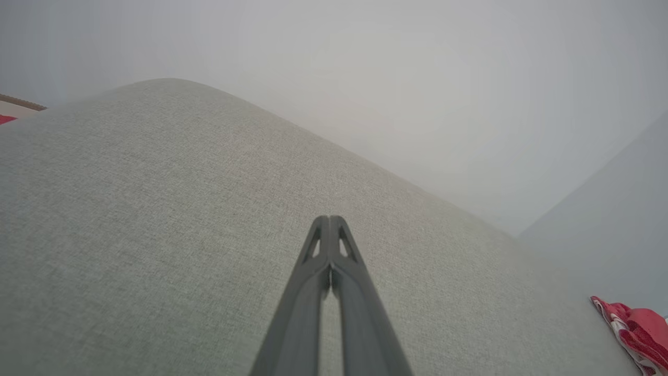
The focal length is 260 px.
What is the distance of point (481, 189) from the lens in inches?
28.43

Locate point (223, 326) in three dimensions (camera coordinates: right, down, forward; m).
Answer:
(-0.074, 0.085, 0.169)

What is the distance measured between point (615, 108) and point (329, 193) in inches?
29.14

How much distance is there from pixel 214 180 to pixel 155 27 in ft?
1.875

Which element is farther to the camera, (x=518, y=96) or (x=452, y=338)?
(x=518, y=96)

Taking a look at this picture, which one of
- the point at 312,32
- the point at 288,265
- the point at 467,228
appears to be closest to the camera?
the point at 288,265

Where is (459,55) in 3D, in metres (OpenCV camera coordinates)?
(0.271, -0.313, 0.540)

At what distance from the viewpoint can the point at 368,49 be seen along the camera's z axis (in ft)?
1.812

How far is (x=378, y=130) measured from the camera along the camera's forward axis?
653 millimetres

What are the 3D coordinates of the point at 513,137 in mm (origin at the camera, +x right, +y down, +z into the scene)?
(450, -158, 628)

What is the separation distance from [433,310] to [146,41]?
80.4 centimetres

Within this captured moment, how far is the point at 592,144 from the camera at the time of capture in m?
0.616

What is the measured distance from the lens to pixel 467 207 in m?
0.762

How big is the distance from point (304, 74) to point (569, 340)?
2.206 feet

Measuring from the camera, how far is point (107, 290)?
0.507 ft

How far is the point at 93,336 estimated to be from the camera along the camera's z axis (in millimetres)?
137

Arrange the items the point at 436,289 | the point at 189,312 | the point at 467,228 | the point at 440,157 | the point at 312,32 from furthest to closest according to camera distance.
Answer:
the point at 440,157 → the point at 312,32 → the point at 467,228 → the point at 436,289 → the point at 189,312

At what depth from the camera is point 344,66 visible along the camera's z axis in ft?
1.890

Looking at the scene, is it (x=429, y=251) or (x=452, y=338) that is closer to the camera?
(x=452, y=338)

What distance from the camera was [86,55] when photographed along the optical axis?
61.3cm

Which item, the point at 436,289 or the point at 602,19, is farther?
the point at 602,19

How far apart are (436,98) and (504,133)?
19.9 cm

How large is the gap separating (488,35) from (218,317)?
0.675 metres
